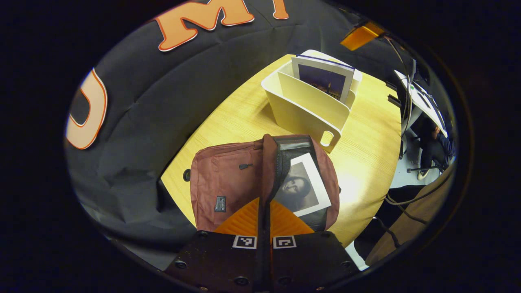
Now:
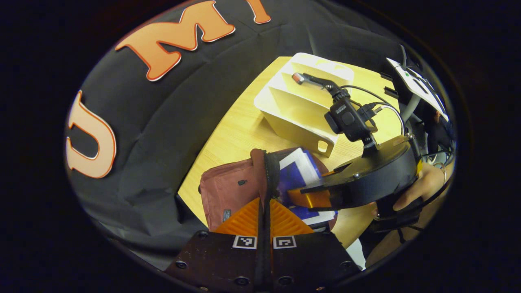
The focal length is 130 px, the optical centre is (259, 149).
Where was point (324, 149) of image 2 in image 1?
[327, 143]
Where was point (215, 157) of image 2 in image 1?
[207, 142]
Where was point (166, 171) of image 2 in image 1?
[152, 151]
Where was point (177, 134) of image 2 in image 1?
[172, 111]
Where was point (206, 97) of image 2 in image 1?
[209, 77]
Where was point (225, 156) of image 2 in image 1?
[218, 142]
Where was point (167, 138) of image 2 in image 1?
[160, 114]
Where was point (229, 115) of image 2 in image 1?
[229, 101]
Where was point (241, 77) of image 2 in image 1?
[248, 65]
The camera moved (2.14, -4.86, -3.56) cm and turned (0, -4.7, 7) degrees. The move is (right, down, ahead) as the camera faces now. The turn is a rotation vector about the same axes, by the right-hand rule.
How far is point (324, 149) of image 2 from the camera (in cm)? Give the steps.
Same point in image 1: (327, 143)
Lens distortion: too large to triangulate
Depth ~ 37.9 cm
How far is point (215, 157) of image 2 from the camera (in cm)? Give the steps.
Same point in image 1: (207, 142)
Lens distortion: small
Without the rotation = (207, 142) rotated by (0, 4.7, -7) degrees = (219, 148)
Parallax in y = 148 - 157 = -9 px, too small to triangulate
Depth ~ 54.8 cm
